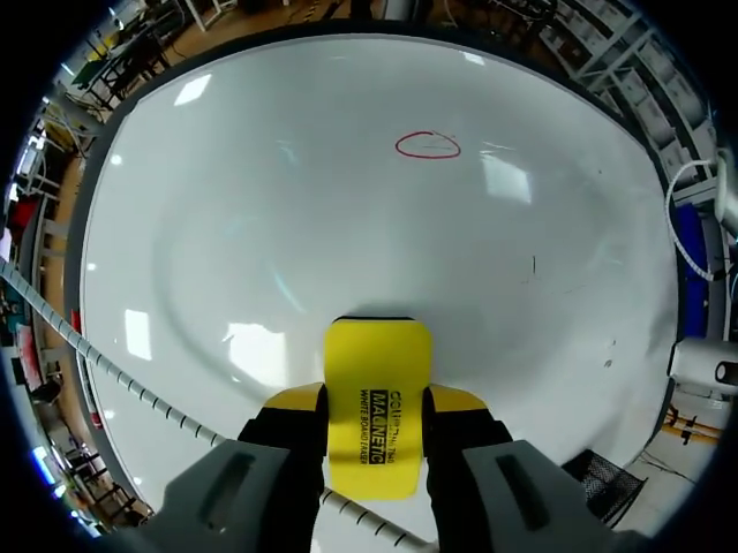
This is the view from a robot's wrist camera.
Q1. I need to know which of the spot at (x=209, y=424) and the black label at (x=379, y=427) is farther from the camera.
(1) the spot at (x=209, y=424) (2) the black label at (x=379, y=427)
A1. 1

Q2. Please tell me the depth of the spot at (x=400, y=230) as seen from the camera.
(1) 6.5 centimetres (2) 13.5 centimetres (3) 27.8 centimetres (4) 57.3 centimetres
A2. 2

Q3. Depth estimate for the yellow eraser at (x=377, y=403), please.
(1) 17.5 centimetres (2) 5.4 centimetres (3) 9.7 centimetres
A3. 3

Q4. What distance is the spot at (x=340, y=410) from the camera at?
(1) 5.6 centimetres (2) 9.6 centimetres
A4. 2

Q5. Depth estimate for the spot at (x=420, y=444), please.
(1) 4.3 centimetres (2) 9.4 centimetres (3) 0.9 centimetres (4) 2.0 centimetres
A5. 2

Q6. Please tell me the depth of the spot at (x=567, y=270) as seen from the camera.
(1) 14.0 centimetres (2) 27.3 centimetres
A6. 1

Q7. Could you estimate how far the spot at (x=374, y=343) is from the camera?
(1) 1.6 centimetres (2) 5.5 centimetres (3) 3.0 centimetres (4) 10.3 centimetres
A7. 4

